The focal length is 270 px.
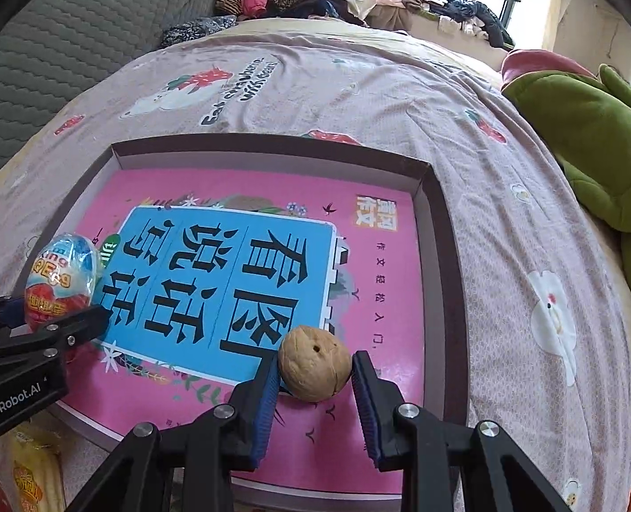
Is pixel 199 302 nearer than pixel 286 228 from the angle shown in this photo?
Yes

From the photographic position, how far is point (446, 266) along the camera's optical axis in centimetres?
15.0

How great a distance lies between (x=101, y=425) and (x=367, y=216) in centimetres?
22.1

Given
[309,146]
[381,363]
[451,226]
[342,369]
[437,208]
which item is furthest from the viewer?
[309,146]

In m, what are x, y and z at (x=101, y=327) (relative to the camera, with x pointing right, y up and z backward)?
(-0.126, -0.038, -0.120)

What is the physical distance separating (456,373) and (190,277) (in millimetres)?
157

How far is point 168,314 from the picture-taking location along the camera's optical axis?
139 mm

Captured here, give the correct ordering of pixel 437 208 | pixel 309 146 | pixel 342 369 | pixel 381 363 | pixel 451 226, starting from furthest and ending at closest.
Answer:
pixel 309 146 > pixel 437 208 > pixel 451 226 > pixel 381 363 > pixel 342 369

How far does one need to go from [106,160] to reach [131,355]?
198 millimetres

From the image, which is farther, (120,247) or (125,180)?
(125,180)

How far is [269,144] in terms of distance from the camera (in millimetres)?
203

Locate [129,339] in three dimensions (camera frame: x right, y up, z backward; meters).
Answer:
(-0.110, -0.046, -0.127)

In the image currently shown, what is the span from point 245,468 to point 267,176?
0.197 metres

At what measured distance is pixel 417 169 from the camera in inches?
7.81

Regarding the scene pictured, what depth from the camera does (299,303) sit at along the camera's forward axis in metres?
0.150

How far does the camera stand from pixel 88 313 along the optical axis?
4.27 inches

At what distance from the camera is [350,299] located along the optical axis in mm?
153

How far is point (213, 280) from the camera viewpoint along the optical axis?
0.505 feet

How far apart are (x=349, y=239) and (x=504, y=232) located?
14.8cm

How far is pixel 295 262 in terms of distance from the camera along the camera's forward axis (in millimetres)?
165

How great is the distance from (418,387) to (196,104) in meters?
0.376

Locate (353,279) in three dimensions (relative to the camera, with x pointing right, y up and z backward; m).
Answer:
(0.022, -0.014, -0.161)

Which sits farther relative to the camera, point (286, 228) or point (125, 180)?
point (125, 180)
